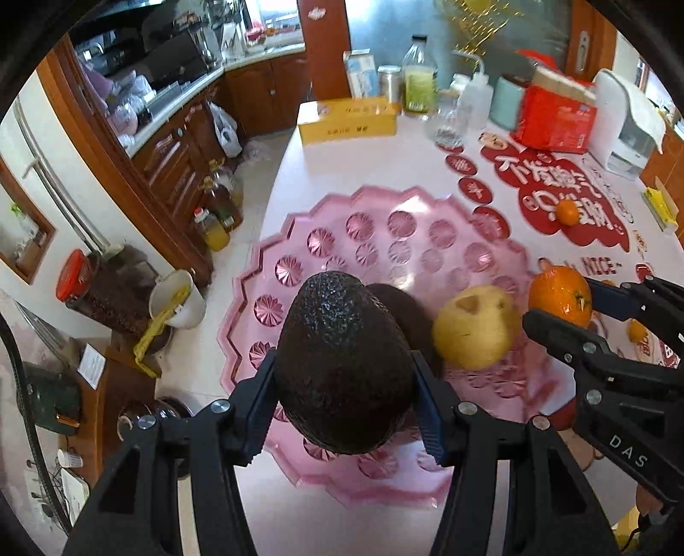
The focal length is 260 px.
Question: Okay, the spot at (176, 116) versus the spot at (469, 88): which one's closer to the camera?
Answer: The spot at (469, 88) is closer.

Question: How much farther than the spot at (490, 88) is the spot at (122, 348) from the camera, in mm? A rough figure will do.
Answer: About 489 mm.

Question: At what distance from the camera does the spot at (397, 287) appear, in mm? A rough figure will do.
Answer: It's 263 mm away.

Question: Camera distance of the spot at (275, 147), in mm? A rough figure will do.
Answer: Roughly 1740 mm from the viewpoint.

